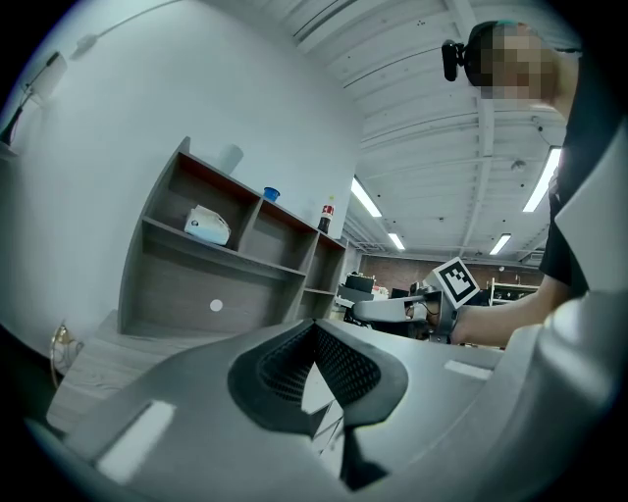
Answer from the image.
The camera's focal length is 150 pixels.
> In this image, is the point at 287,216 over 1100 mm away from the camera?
nope
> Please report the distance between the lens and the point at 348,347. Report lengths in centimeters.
6.5 cm
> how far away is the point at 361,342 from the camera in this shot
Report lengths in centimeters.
6.6 cm
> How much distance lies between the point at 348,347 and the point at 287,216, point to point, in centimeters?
58.4 cm
